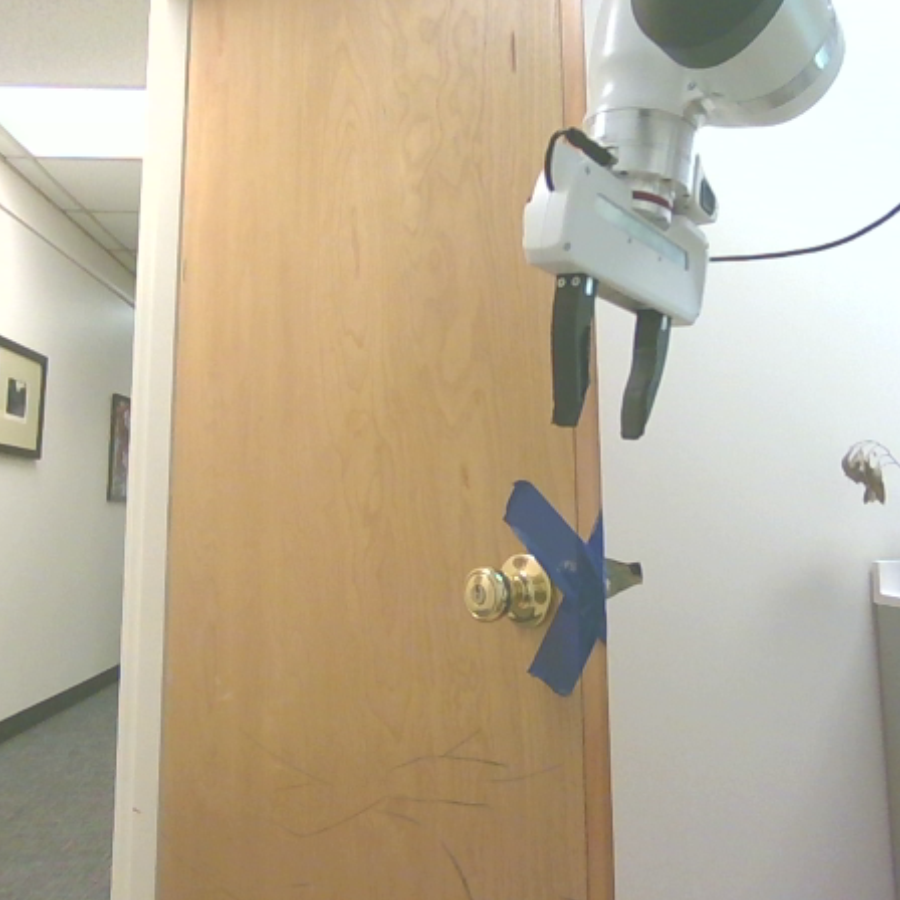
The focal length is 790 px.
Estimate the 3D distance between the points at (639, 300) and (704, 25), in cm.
21.2
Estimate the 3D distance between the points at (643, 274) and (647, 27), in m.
0.164
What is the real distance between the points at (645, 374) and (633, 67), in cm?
22.1
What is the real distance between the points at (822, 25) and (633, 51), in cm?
12.2
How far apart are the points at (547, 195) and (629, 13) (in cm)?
16.4
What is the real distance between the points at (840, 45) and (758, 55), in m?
0.091
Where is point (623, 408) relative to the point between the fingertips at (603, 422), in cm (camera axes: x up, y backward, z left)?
1.1, -3.6, -2.3
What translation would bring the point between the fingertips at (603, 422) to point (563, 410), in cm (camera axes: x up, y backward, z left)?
0.8, 3.2, 3.4
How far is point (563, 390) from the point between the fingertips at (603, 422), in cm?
5.2
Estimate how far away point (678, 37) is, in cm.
47.1
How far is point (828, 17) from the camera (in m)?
0.499
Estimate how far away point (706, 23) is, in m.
0.455
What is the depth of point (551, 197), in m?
0.513
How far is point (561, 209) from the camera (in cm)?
50.6
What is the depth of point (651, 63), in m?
0.555
